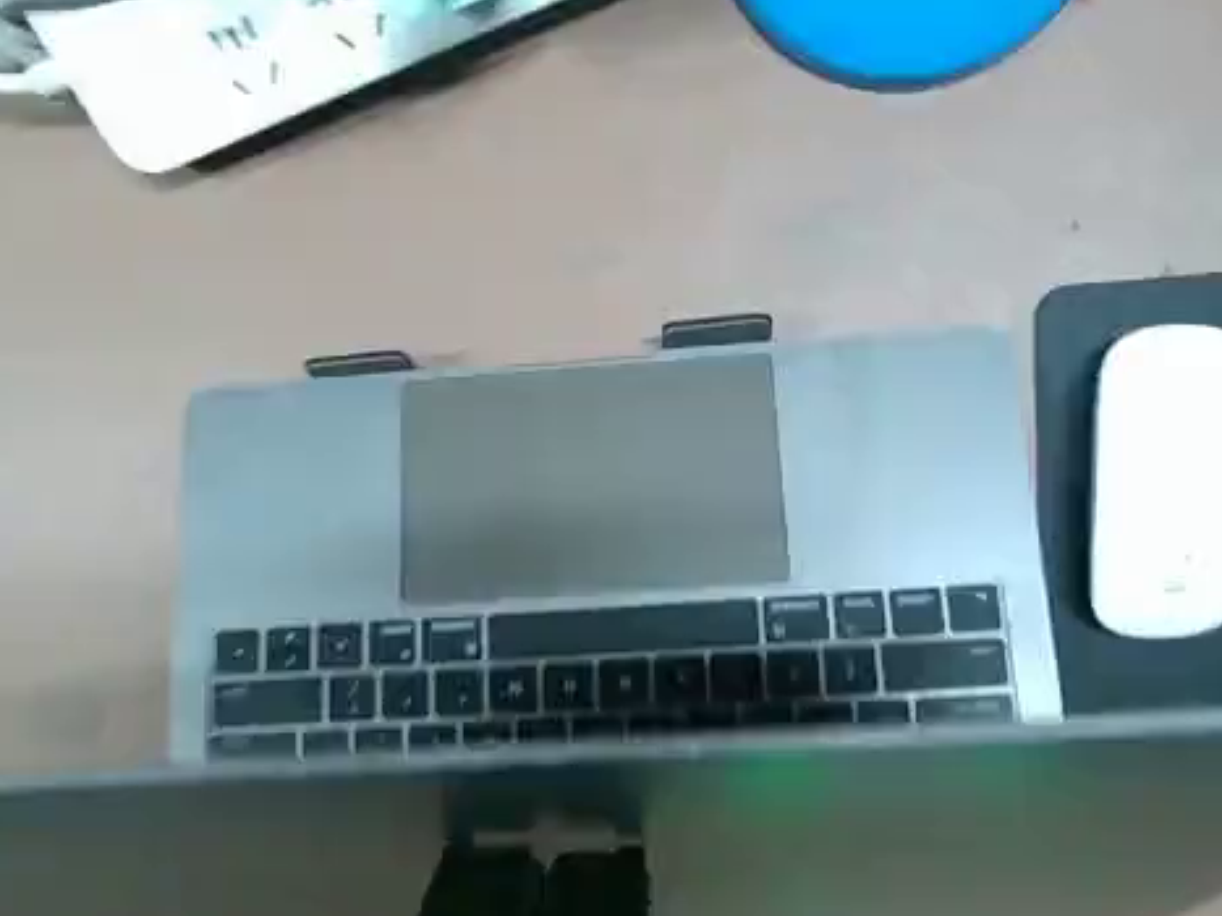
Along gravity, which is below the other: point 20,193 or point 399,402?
Point 20,193.
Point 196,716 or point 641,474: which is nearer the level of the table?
Point 641,474.
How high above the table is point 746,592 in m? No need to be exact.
About 0.05m.
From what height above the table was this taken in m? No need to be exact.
About 0.40m.
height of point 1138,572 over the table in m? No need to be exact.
About 0.02m.
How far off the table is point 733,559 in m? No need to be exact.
About 0.05m.
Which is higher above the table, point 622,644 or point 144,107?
Point 622,644.
